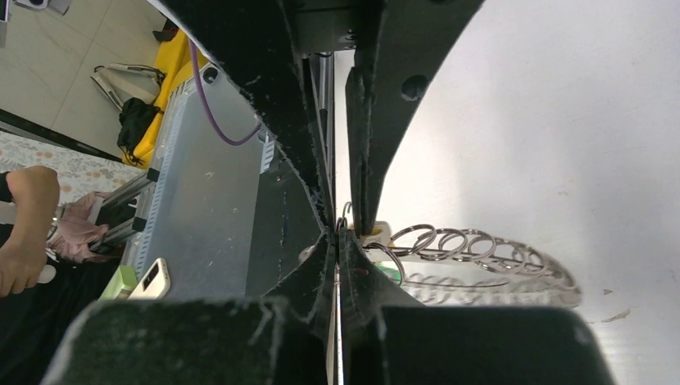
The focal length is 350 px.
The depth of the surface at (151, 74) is 99.3 in.
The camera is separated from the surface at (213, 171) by 25.9 in.
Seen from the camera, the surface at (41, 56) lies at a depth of 89.1 in.
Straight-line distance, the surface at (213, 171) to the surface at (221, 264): 8.0 in.
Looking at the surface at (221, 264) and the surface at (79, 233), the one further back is the surface at (79, 233).
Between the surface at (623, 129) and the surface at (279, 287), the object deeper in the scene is the surface at (623, 129).
